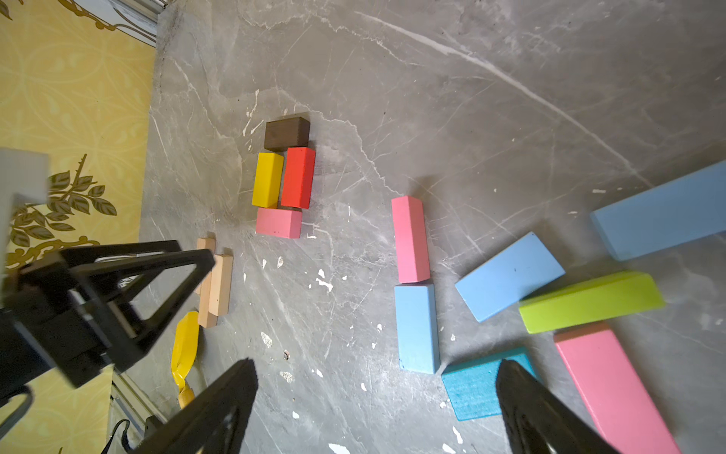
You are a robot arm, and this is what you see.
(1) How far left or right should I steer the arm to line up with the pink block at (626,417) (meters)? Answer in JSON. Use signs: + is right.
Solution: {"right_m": 0.134}
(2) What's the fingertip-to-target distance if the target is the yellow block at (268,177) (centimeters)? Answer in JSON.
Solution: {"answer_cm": 25.7}
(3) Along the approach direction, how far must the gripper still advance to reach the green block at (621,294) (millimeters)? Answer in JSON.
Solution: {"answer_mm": 39}
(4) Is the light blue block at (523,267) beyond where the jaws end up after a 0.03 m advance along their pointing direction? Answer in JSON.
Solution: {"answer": true}
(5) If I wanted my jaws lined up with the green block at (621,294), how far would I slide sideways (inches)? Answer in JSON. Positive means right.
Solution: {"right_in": 4.9}
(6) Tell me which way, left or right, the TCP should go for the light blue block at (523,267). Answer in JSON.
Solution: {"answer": "right"}
